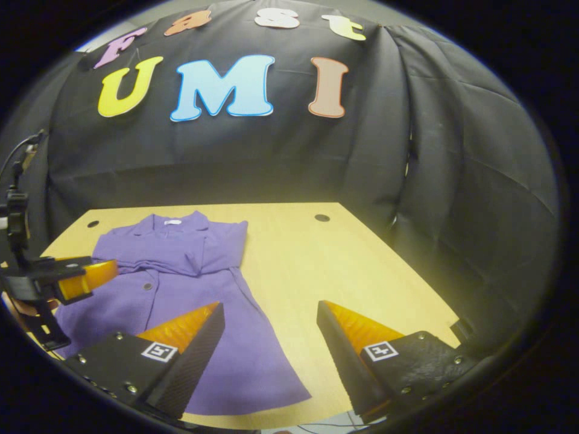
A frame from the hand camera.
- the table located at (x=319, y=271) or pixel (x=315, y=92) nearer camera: The table located at (x=319, y=271).
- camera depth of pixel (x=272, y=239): 50.6 cm.
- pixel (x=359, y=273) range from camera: 40.4 cm.
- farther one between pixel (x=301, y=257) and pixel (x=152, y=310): Pixel (x=301, y=257).
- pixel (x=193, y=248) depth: 37.3 cm.
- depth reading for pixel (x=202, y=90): 46.8 cm.
